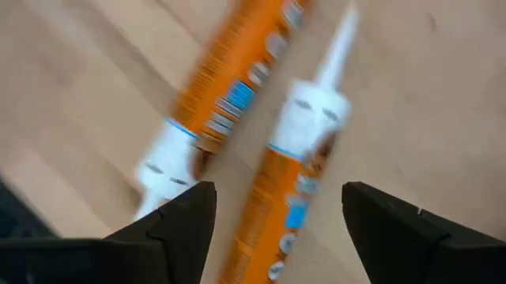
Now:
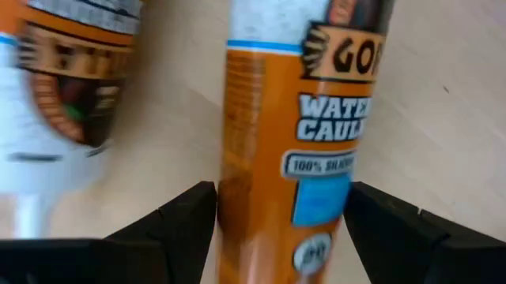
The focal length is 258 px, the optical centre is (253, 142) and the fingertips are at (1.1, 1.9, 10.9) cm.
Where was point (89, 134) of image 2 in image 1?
[198, 174]
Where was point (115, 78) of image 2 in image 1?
[217, 153]
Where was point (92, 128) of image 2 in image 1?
[200, 172]
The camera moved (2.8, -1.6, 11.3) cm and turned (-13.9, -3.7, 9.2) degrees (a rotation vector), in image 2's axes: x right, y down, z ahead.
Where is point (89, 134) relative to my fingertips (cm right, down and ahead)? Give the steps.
In image 1: (198, 174)
Lens distortion: small
Without the rotation = (198, 174) rotated by (13.9, 3.7, -9.2) degrees = (216, 118)
Shift in x = 216 - 89 = 127 px
Pixels from centre = 216 - 253 = -37 px
Depth = (focal length * move right - pixels from centre * move ahead) / shift = (258 * 2.8 - (-37) * 11.3) / 127 = (722.4 - (-418.1)) / 127 = 1140.5 / 127 = 9.0 cm
Right of the camera = (x - centre x) * depth / focal length = (89 - 253) * 9.0 / 258 = -5.7 cm
Down from the camera = (y - centre y) * depth / focal length = (134 - 142) * 9.0 / 258 = -0.3 cm
From the fingertips = (right, down, depth) - fingertips = (-5.7, -0.3, 9.0) - (1.1, 1.9, 10.9) = (-6.8, -2.2, -1.9) cm
Between the fingers? no
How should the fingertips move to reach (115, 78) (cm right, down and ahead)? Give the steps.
In image 1: (217, 153)
Lens distortion: small
Without the rotation = (217, 153) rotated by (13.9, 3.7, -9.2) degrees = (231, 94)
Shift in x = 231 - 115 = 116 px
Pixels from centre = 231 - 253 = -22 px
Depth = (focal length * move right - pixels from centre * move ahead) / shift = (258 * 2.8 - (-22) * 11.3) / 116 = (722.4 - (-248.6)) / 116 = 971 / 116 = 8.4 cm
Right of the camera = (x - centre x) * depth / focal length = (115 - 253) * 8.4 / 258 = -4.5 cm
Down from the camera = (y - centre y) * depth / focal length = (78 - 142) * 8.4 / 258 = -2.1 cm
From the fingertips = (right, down, depth) - fingertips = (-4.5, -2.1, 8.4) - (1.1, 1.9, 10.9) = (-5.6, -4.0, -2.5) cm
Between the fingers? no
